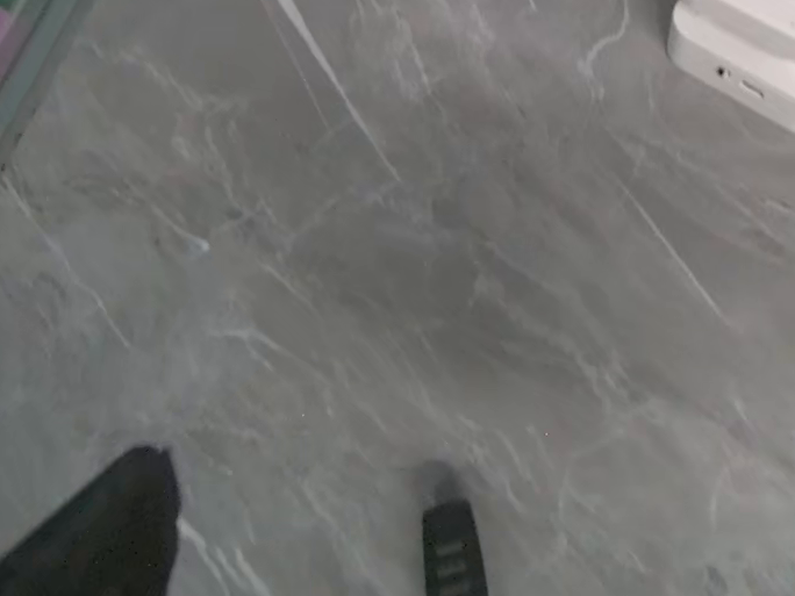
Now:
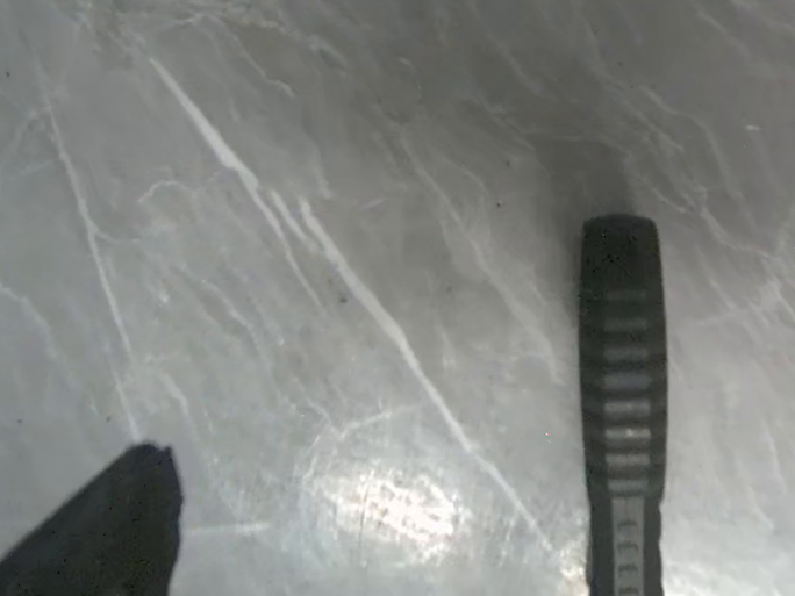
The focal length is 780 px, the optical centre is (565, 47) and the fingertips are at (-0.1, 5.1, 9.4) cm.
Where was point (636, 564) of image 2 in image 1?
out of view
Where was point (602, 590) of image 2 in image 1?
out of view
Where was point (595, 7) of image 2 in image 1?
[424, 370]
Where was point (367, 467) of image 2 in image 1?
out of view
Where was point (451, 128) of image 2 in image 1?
[338, 472]
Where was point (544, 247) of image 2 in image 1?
[406, 546]
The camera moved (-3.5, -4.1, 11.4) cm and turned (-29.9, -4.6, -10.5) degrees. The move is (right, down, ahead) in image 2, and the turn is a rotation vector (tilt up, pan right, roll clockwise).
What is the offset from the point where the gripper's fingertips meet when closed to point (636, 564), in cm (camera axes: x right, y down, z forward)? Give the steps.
In image 1: out of view, so can't triangulate
Depth ≈ 14.3 cm
Right of the camera ≈ 1.3 cm
Down from the camera ≈ 8.9 cm
From the fingertips = (right, down, depth) − fingertips = (1.3, 8.9, 14.3) − (-0.1, 5.1, 9.4) = (1.4, 3.8, 4.9) cm
Would the fingertips close on that exact spot? no
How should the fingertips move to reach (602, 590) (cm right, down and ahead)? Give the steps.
In image 1: out of view, so can't triangulate
Depth ≈ 14.5 cm
Right of the camera ≈ 0.7 cm
Down from the camera ≈ 9.5 cm
From the fingertips = (right, down, depth) − fingertips = (0.7, 9.5, 14.5) − (-0.1, 5.1, 9.4) = (0.8, 4.4, 5.1) cm
Would the fingertips close on that exact spot? no
